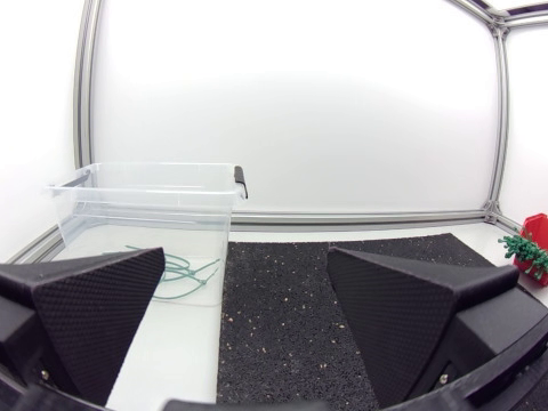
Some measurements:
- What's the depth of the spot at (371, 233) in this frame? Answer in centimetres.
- Its depth is about 64.0 cm.
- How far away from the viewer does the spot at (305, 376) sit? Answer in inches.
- Depth: 9.1 in.
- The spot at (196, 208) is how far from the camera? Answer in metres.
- Its depth is about 0.273 m.
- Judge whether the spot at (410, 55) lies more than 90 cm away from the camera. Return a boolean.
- False
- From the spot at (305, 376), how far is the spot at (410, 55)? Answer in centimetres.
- 76.7 cm
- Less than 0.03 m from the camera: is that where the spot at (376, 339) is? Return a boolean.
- False
